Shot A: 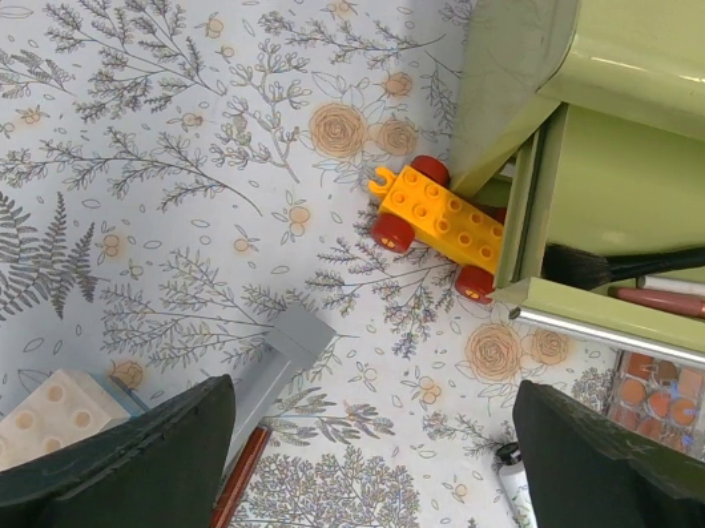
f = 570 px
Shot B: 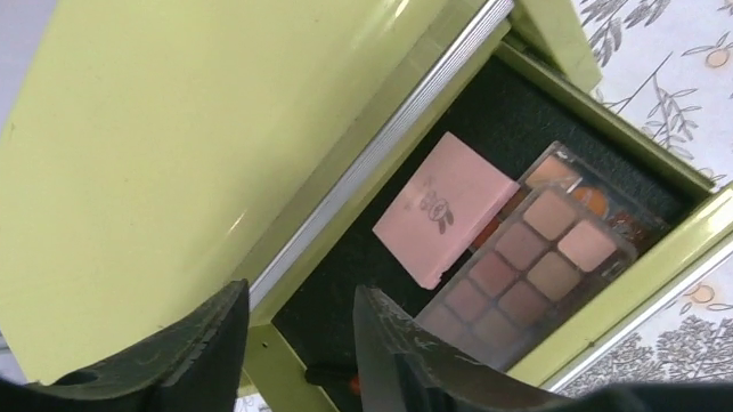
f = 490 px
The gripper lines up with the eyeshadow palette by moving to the right.
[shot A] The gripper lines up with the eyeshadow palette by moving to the right.
